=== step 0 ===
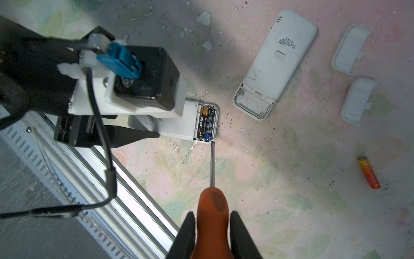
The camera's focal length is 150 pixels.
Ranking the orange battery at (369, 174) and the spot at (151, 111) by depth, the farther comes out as the orange battery at (369, 174).
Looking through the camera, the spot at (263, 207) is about 22.8 centimetres away.
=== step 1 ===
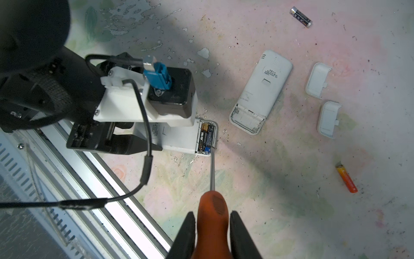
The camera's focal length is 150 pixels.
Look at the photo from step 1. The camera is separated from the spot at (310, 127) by 24.9 centimetres.
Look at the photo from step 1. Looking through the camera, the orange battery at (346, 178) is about 23.5 centimetres away.
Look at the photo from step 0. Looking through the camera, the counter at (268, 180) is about 22.3 centimetres away.
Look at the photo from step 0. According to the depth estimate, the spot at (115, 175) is 7.4 centimetres from the camera.
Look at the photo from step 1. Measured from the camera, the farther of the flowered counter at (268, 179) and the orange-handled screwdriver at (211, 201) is the flowered counter.
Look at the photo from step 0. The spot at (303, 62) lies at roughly 20.4 centimetres from the camera.
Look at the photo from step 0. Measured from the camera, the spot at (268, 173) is 22.3 centimetres away.
